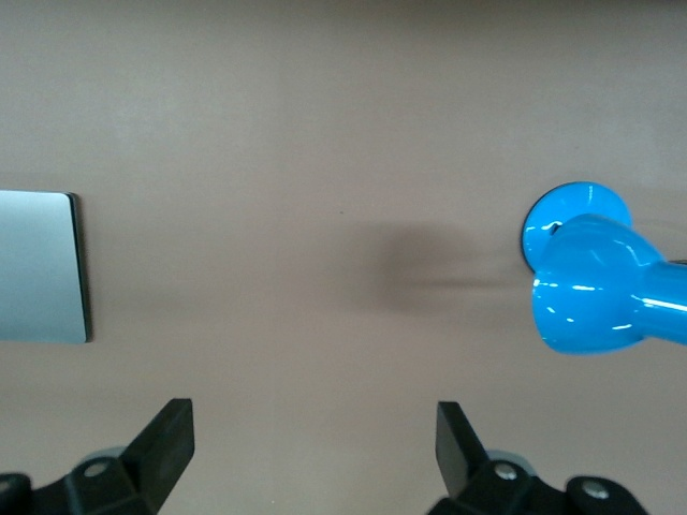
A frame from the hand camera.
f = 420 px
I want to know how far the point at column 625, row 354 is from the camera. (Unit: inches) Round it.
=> 23
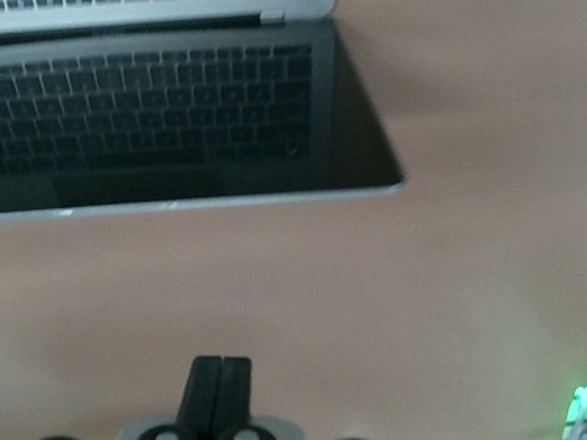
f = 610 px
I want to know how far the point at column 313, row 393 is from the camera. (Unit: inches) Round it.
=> 23
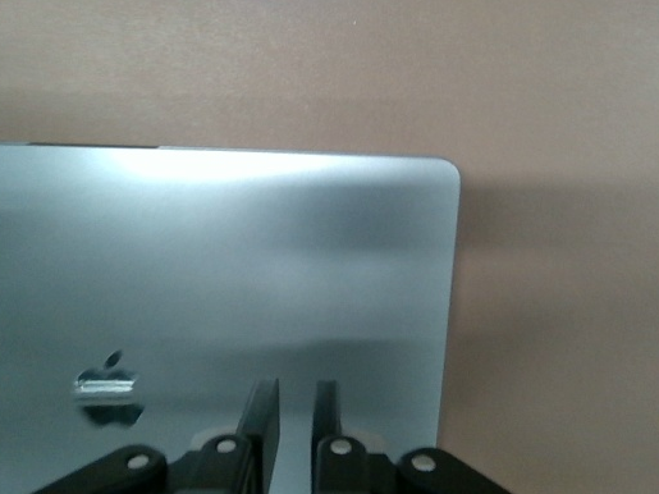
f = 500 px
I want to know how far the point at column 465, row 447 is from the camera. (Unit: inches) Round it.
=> 10
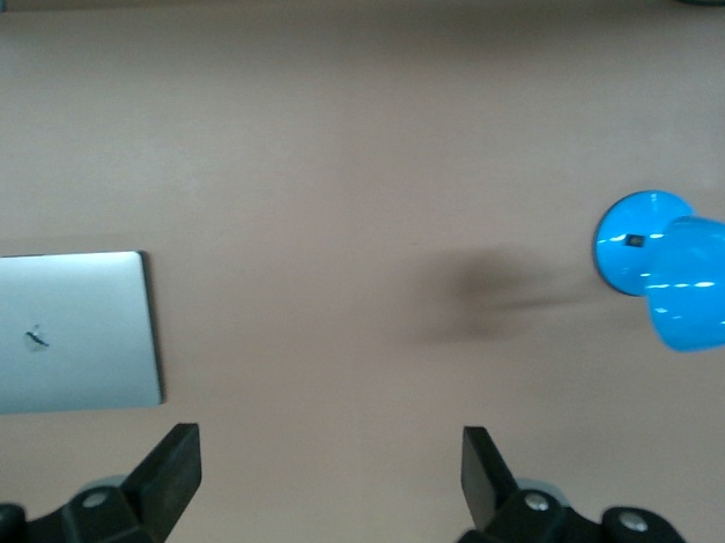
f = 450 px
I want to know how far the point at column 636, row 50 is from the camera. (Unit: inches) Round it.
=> 22
